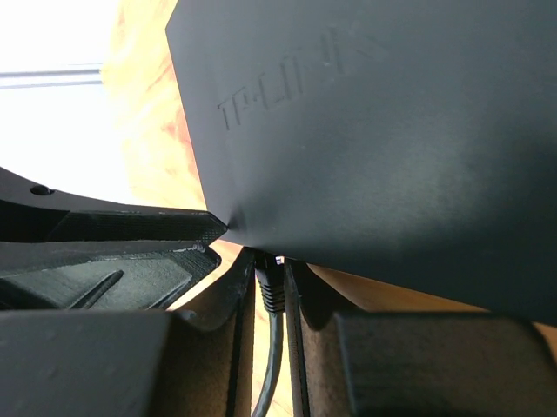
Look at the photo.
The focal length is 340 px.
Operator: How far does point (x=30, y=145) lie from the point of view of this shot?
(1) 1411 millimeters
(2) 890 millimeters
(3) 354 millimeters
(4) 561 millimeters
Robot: (4)
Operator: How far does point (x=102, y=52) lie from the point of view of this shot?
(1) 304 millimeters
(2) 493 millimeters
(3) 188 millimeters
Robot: (2)
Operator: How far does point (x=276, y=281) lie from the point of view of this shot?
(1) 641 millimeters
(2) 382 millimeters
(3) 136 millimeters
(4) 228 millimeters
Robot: (3)
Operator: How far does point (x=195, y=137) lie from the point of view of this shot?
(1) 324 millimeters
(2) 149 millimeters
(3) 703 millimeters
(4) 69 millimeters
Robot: (2)
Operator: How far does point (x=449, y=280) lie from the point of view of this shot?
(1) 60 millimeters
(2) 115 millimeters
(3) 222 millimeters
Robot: (1)
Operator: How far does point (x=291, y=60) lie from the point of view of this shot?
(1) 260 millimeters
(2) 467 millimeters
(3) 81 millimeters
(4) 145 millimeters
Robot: (3)
